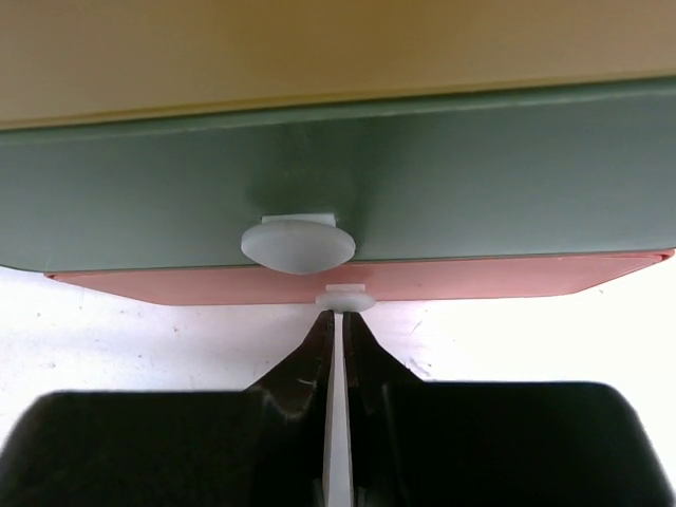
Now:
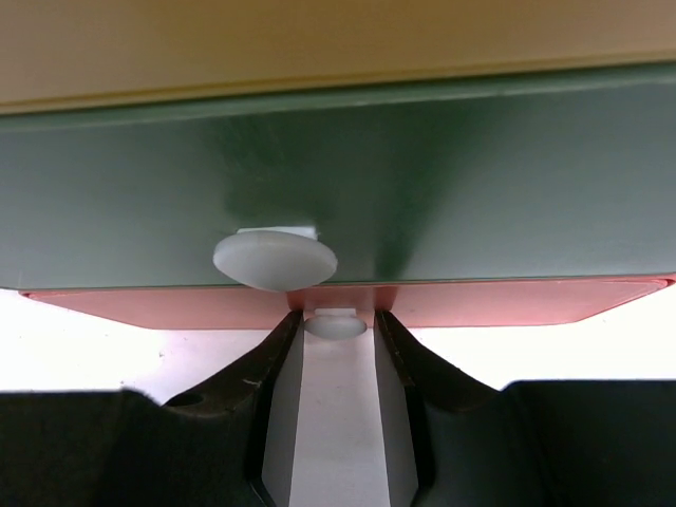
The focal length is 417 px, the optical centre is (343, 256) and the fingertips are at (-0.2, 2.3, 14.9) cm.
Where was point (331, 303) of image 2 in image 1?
[341, 279]
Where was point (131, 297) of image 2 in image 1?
[152, 277]
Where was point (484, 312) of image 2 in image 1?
[488, 285]
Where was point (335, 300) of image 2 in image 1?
[345, 276]
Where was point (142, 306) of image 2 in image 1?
[161, 285]
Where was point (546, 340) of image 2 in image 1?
[545, 311]
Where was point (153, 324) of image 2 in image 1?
[170, 301]
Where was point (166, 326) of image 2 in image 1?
[182, 303]
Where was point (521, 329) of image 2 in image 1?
[522, 300]
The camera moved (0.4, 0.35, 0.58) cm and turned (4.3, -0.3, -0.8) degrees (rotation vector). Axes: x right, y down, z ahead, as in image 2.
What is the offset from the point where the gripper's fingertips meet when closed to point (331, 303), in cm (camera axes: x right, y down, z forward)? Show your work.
In image 1: (341, 279)
Lens distortion: small
With the camera's turn undone = (341, 279) rotated by (-4.3, 0.3, 0.8) degrees = (343, 311)
Disparity in x = 343 - 331 = 12 px
Pixels from centre = 343 - 343 = 0 px
Depth = (focal length · move right - pixels from centre · move ahead) / disparity = (417 · 0.4 - 0 · 0.58) / 12 = (166.8 - 0) / 12 = 166.8 / 12 = 13.9 cm
Right of the camera = (x - centre x) · depth / focal length = (331 - 343) · 13.9 / 417 = -0.4 cm
Down from the camera = (y - centre y) · depth / focal length = (303 - 256) · 13.9 / 417 = 1.6 cm
Offset = (right, down, depth) - fingertips = (-0.4, 1.6, 13.9) - (-0.2, 2.3, 14.9) = (-0.2, -0.7, -1.0) cm
If I closed now, would that point be between the fingertips? maybe
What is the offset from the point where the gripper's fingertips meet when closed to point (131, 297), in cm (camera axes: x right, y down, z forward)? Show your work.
In image 1: (152, 277)
Lens distortion: small
With the camera's turn undone = (152, 277) rotated by (-4.3, 0.3, 0.8) degrees = (153, 306)
Disparity in x = 153 - 131 = 22 px
Pixels from centre = 153 - 343 = -190 px
Depth = (focal length · move right - pixels from centre · move ahead) / disparity = (417 · 0.4 - (-190) · 0.58) / 22 = (166.8 - (-110.2)) / 22 = 277 / 22 = 12.6 cm
Right of the camera = (x - centre x) · depth / focal length = (131 - 343) · 12.6 / 417 = -6.4 cm
Down from the camera = (y - centre y) · depth / focal length = (297 - 256) · 12.6 / 417 = 1.2 cm
Offset = (right, down, depth) - fingertips = (-6.4, 1.2, 12.6) - (-0.2, 2.3, 14.9) = (-6.2, -1.1, -2.3) cm
If I closed now, would that point be between the fingertips? no
